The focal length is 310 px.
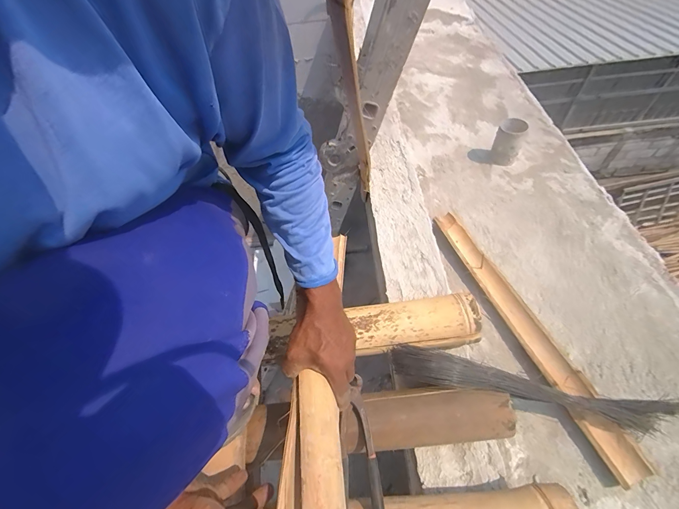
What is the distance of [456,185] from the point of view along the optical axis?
883 millimetres

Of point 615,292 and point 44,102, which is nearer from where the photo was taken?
point 44,102

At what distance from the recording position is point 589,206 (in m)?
0.816

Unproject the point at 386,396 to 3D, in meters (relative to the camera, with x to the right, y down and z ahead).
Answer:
(0.070, 0.212, 0.469)

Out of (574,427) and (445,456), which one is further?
(574,427)

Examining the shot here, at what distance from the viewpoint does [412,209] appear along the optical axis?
30.27 inches

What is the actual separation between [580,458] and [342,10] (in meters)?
0.703

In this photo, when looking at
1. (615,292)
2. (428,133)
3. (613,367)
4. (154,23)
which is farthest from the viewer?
(428,133)

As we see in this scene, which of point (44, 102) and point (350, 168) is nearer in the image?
point (44, 102)

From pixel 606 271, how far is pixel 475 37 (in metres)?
1.165

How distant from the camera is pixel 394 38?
496 millimetres

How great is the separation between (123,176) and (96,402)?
0.345 ft

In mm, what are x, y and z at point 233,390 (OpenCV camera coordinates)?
(-56, 72, 167)

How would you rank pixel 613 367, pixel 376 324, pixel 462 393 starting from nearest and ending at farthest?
pixel 462 393
pixel 376 324
pixel 613 367

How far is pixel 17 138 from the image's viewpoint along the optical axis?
0.132m

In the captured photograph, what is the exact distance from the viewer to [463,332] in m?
0.522

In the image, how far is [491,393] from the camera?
0.453 m

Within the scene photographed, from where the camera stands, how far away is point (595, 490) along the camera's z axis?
0.490 meters

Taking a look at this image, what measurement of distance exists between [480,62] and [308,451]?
4.773 ft

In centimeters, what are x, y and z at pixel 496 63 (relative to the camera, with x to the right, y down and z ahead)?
(60.6, -74.1, 121.5)

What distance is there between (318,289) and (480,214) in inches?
24.00

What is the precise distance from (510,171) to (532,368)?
0.563 meters

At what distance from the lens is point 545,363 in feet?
1.895
